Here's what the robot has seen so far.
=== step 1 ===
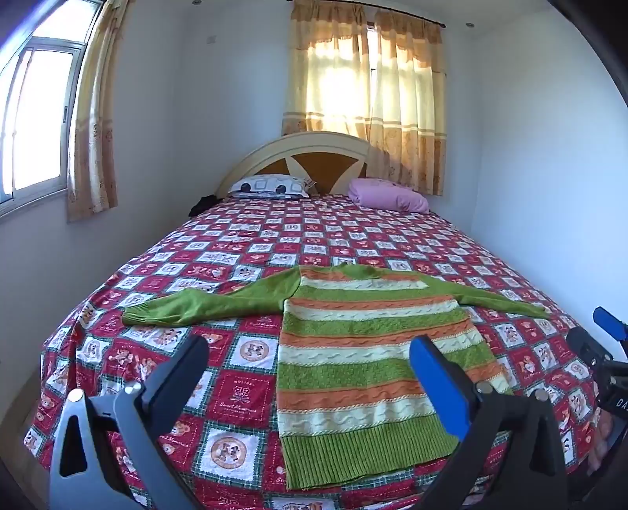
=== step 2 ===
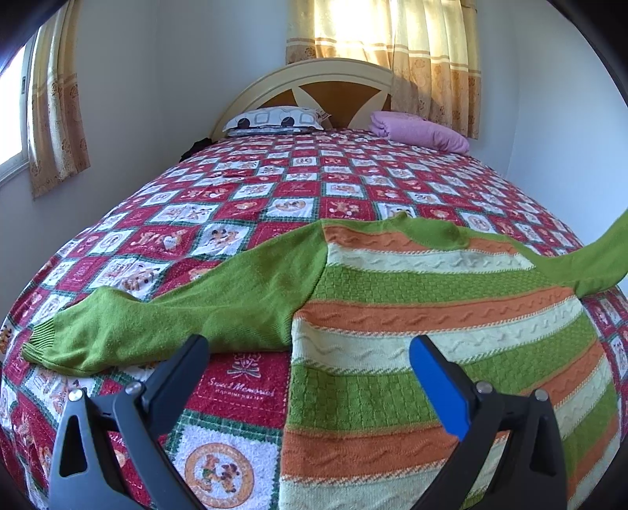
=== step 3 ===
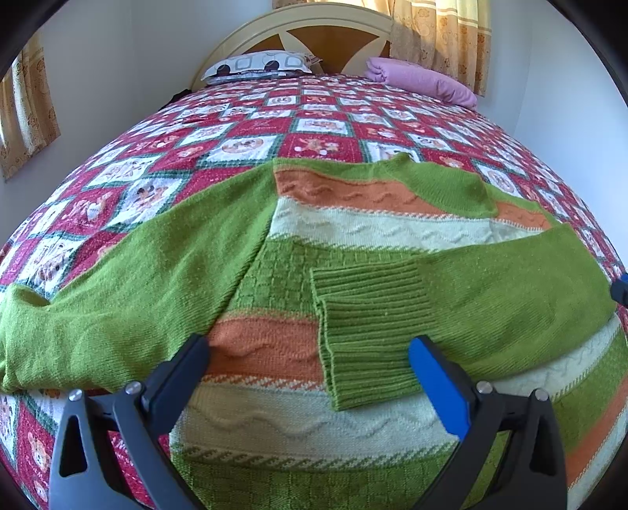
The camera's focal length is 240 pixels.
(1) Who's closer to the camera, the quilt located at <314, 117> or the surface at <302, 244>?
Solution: The surface at <302, 244>.
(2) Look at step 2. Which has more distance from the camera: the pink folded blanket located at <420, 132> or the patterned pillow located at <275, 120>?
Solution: The patterned pillow.
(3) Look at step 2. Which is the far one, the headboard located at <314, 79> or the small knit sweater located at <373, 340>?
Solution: The headboard.
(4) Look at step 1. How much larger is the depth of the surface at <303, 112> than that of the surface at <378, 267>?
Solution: 105.3 centimetres.
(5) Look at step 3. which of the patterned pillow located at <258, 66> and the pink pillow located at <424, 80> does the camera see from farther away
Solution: The patterned pillow.
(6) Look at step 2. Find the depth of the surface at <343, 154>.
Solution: 78.7 centimetres.
